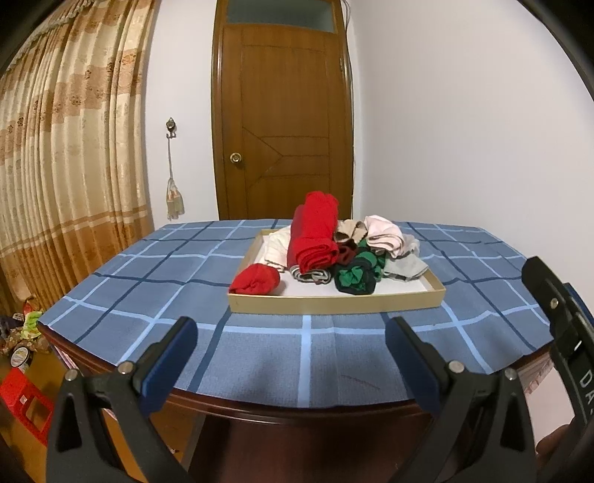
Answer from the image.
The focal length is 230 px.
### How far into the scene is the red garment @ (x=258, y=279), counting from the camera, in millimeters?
Its depth is about 275 mm.

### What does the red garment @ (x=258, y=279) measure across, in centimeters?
roughly 3.9 cm

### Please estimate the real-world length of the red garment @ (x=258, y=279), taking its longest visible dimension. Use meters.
Approximately 0.057 m.

